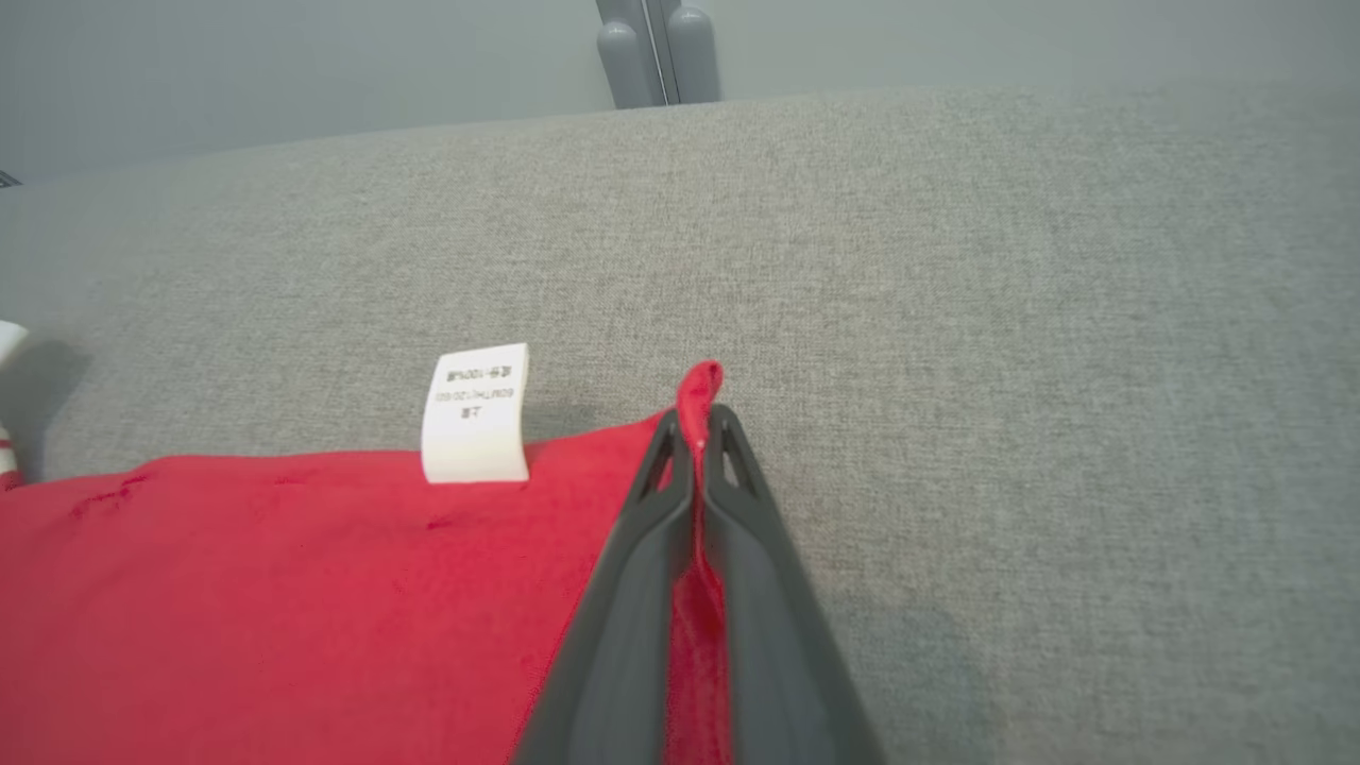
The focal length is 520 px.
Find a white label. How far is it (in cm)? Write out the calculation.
Location: (475, 414)
Edges: (474, 350), (474, 481)
Size in the image = 481 - 350 = 131 px
Physical size ≈ 3.2 cm
Depth = focal length * physical size / size in the image = 520 * 3.2 / 131 = 12.7 cm
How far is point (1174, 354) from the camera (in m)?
0.14
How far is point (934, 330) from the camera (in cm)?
14.9
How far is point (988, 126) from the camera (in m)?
0.19
